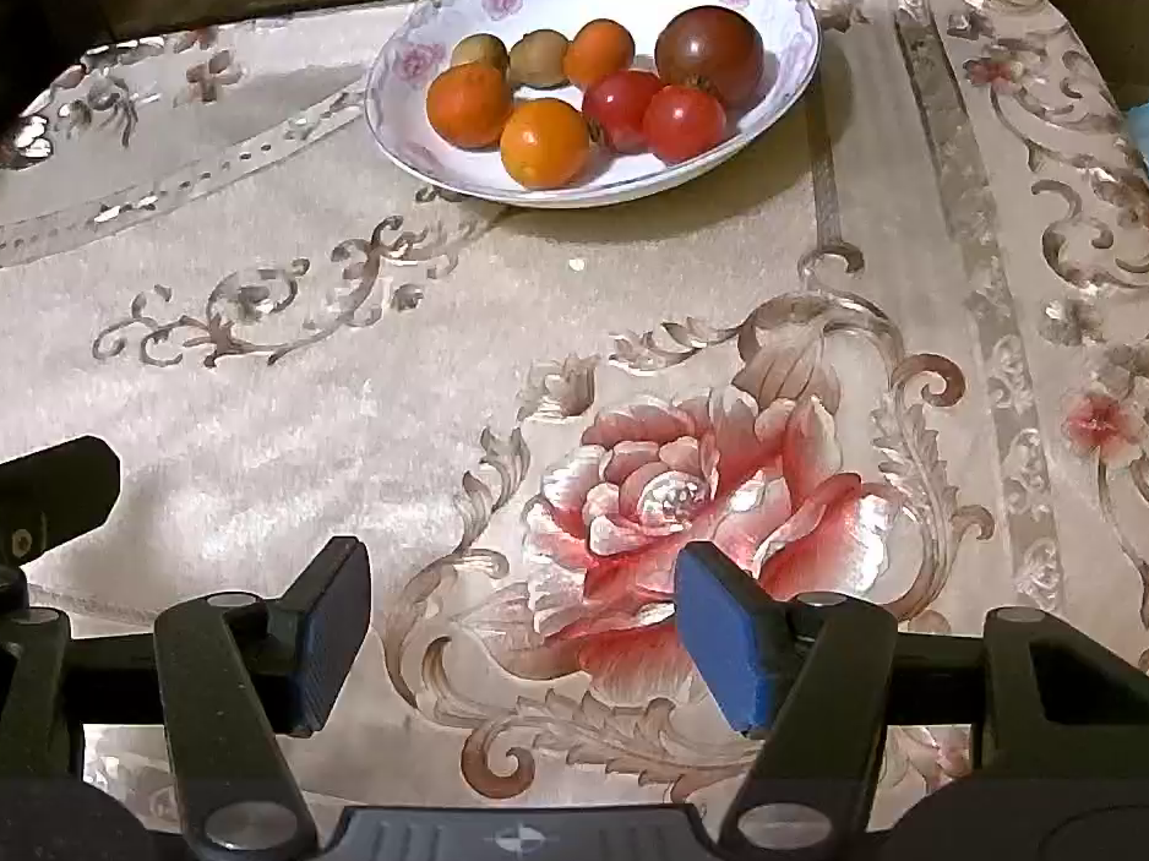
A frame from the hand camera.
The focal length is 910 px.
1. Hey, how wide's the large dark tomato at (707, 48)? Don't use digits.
four centimetres
